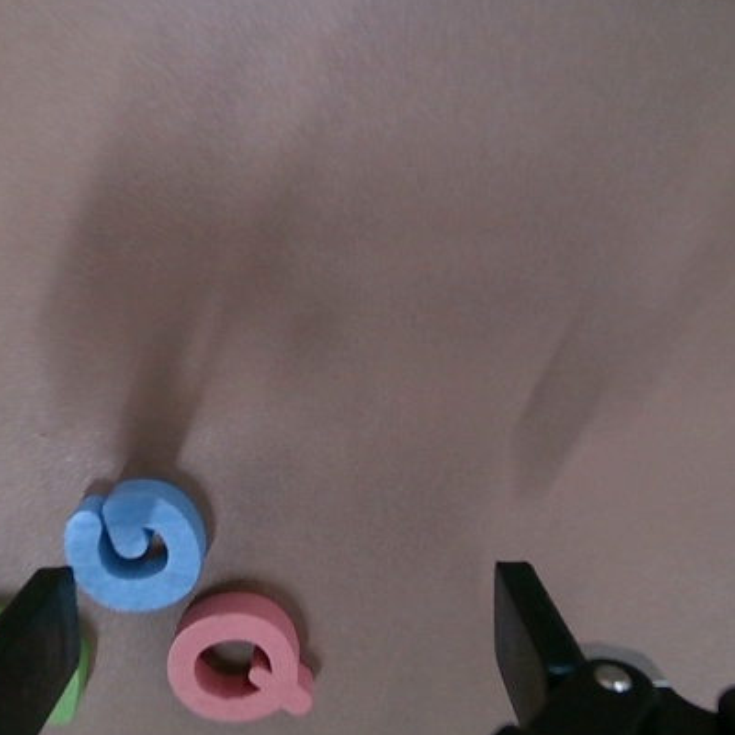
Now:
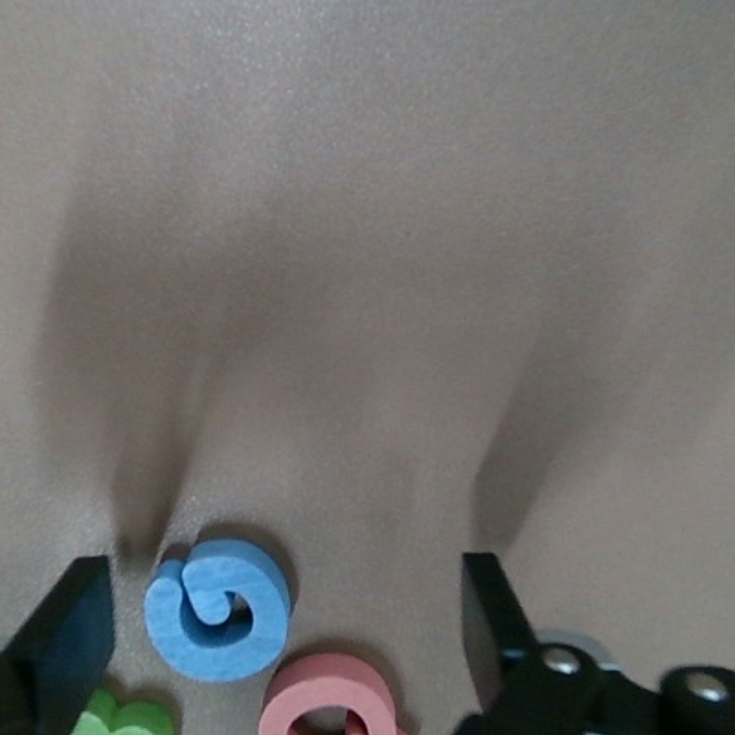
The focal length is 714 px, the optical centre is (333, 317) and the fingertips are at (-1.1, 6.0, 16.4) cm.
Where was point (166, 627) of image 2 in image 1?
[84, 557]
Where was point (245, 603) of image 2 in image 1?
[161, 540]
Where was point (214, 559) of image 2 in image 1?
[134, 497]
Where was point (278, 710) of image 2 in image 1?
[187, 640]
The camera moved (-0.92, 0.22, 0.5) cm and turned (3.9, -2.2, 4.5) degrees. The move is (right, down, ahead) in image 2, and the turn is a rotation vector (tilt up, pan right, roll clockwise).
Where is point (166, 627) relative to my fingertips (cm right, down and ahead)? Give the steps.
Match in image 1: (84, 557)
Lens distortion: small
With the camera's turn undone = (84, 557) rotated by (-3.9, 2.2, -4.5) degrees = (130, 627)
Shift in x = 130 - 166 = -36 px
Pixels from centre = 130 - 333 = -203 px
Depth = (focal length * move right - pixels from centre * move ahead) / shift = (714 * (-0.92) - (-203) * 0.5) / (-36) = (-656.88 - (-101.5)) / (-36) = -555.38 / (-36) = 15.4 cm
Right of the camera = (x - centre x) * depth / focal length = (166 - 333) * 15.4 / 714 = -3.6 cm
Down from the camera = (y - centre y) * depth / focal length = (627 - 317) * 15.4 / 714 = 6.7 cm
Offset = (right, down, depth) - fingertips = (-3.6, 6.7, 15.4) - (-1.1, 6.0, 16.4) = (-2.5, 0.7, -1.0) cm
Between the fingers? maybe
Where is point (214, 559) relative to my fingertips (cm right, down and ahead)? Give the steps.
Match in image 1: (134, 497)
Lens distortion: small
With the camera's turn undone = (134, 497) rotated by (-3.9, 2.2, -4.5) degrees = (176, 562)
Shift in x = 176 - 214 = -38 px
Pixels from centre = 176 - 333 = -157 px
Depth = (focal length * move right - pixels from centre * move ahead) / shift = (714 * (-0.92) - (-157) * 0.5) / (-38) = (-656.88 - (-78.5)) / (-38) = -578.38 / (-38) = 15.2 cm
Right of the camera = (x - centre x) * depth / focal length = (214 - 333) * 15.2 / 714 = -2.5 cm
Down from the camera = (y - centre y) * depth / focal length = (559 - 317) * 15.2 / 714 = 5.2 cm
Offset = (right, down, depth) - fingertips = (-2.5, 5.2, 15.2) - (-1.1, 6.0, 16.4) = (-1.4, -0.8, -1.2) cm
Between the fingers? yes
